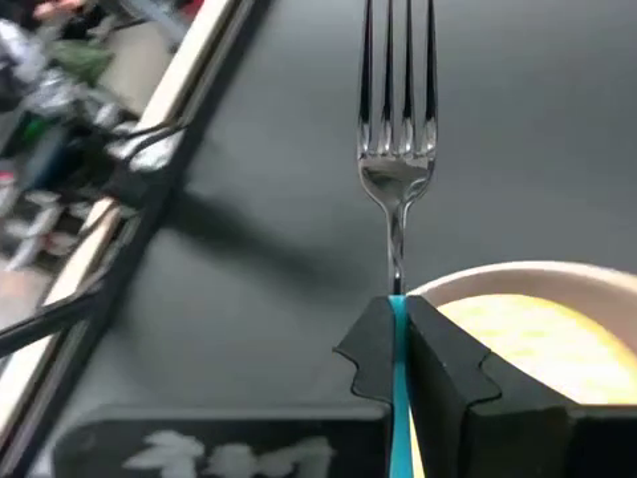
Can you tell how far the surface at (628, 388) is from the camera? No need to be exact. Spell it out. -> Fourteen centimetres.
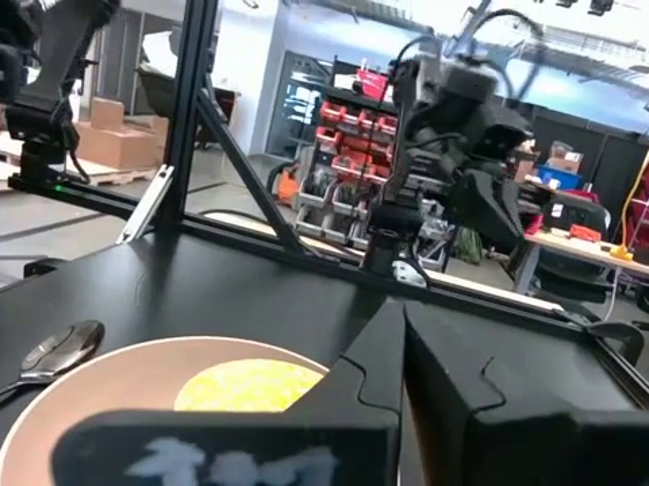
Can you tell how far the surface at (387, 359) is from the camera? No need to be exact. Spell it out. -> Seven centimetres.
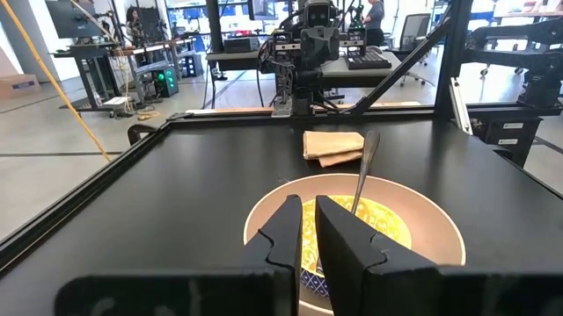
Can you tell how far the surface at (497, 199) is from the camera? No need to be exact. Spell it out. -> Forty centimetres.
